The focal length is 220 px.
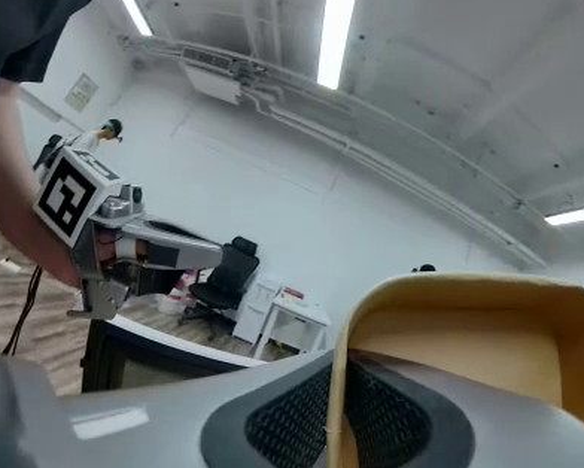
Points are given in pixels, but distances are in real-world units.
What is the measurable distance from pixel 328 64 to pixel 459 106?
6.062 feet

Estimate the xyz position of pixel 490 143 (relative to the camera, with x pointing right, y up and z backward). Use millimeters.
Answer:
(2744, 1384, -2313)

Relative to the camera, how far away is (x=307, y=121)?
2.770m

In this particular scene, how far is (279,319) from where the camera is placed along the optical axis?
292.0 centimetres

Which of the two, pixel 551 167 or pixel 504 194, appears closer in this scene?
pixel 551 167

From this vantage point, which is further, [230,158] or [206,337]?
[230,158]

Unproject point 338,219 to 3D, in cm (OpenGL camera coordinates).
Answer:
(66.1, 20.8, -316.9)

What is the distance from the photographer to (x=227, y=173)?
11.321 ft

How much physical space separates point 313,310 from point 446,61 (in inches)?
127.56

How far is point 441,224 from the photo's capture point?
3005mm

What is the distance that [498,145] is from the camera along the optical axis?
2243mm

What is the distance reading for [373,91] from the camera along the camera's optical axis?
9.393ft

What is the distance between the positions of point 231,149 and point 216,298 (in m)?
2.224

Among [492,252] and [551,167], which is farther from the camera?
[492,252]

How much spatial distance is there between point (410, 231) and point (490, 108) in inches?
79.41

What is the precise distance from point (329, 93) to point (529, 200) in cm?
348.6

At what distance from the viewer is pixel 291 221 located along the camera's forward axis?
3241mm

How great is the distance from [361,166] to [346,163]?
23.3cm

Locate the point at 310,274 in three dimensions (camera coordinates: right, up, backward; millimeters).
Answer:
(247, -566, -3085)

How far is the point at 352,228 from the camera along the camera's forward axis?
10.260 ft

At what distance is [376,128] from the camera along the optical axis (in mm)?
3146
